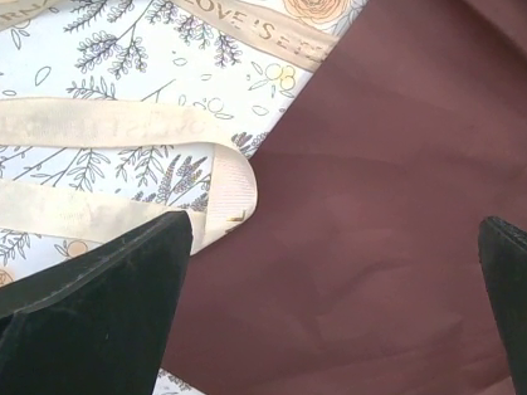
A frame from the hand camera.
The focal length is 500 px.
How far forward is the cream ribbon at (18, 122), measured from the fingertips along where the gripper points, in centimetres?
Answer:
9.4 centimetres
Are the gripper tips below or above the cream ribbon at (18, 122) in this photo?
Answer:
Below
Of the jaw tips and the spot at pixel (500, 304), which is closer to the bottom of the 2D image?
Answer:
The spot at pixel (500, 304)
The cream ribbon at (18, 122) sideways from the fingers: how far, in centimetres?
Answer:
Left by 16.2 centimetres
